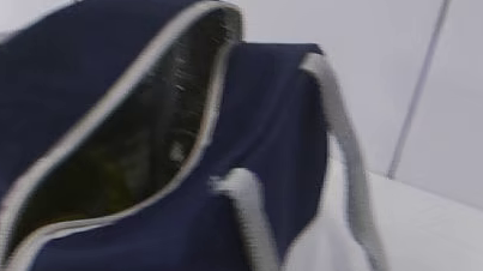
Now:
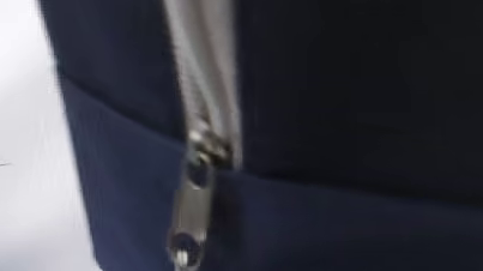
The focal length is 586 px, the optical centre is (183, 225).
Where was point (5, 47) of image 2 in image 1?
out of view
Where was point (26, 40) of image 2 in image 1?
out of view
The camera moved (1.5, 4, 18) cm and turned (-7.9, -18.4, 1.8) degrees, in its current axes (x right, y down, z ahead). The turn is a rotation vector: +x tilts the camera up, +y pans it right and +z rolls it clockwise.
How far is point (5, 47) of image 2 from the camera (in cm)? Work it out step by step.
In image 1: out of view, so can't triangulate
Depth ≈ 39.8 cm
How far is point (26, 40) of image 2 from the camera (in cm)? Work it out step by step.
In image 1: out of view, so can't triangulate
Depth ≈ 40.0 cm
